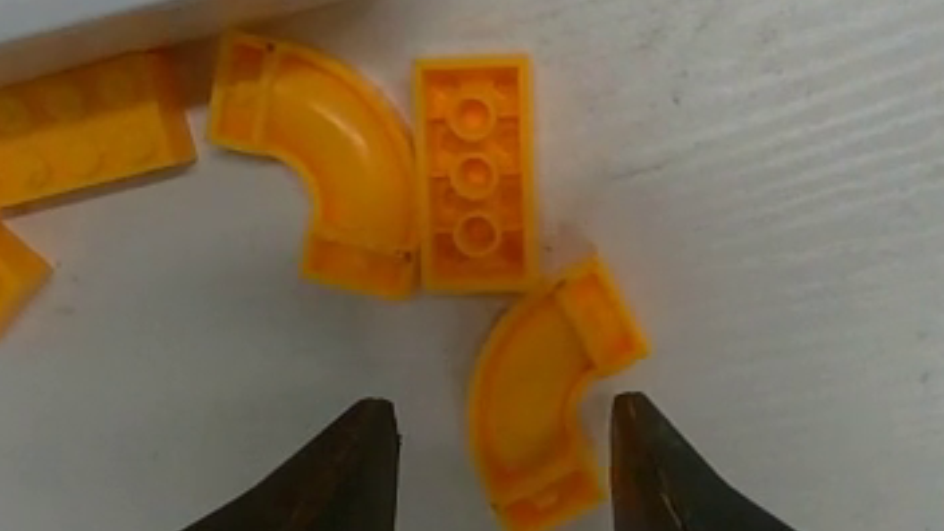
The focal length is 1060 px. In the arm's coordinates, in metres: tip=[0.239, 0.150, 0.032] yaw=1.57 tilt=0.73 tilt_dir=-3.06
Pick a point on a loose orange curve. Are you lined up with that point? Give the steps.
Loose orange curve: pixel (540, 408)
Spot straight below the gripper: (508, 402)
Error right in the picture ≈ 0.004 m
Error up in the picture ≈ -0.001 m
Picture right, in the arm's axes = (cos(yaw), sin(yaw)) = (cos(1.57), sin(1.57)) = (0.001, 1.000)
Picture up, in the arm's axes = (-sin(yaw), cos(yaw)) = (-1.000, 0.001)
Move = error right × picture right + error up × picture up = 0.004 × (0.001, 1.000) + (-0.001) × (-1.000, 0.001) = (0.001, 0.004) m
Goal = tip + move = (0.239, 0.150) + (0.001, 0.004) = (0.240, 0.154) m
Length of the move = √(0.001² + 0.004²) = 0.004 m
Lined up (within 0.02 m)? 0.004 < 0.02, so yes
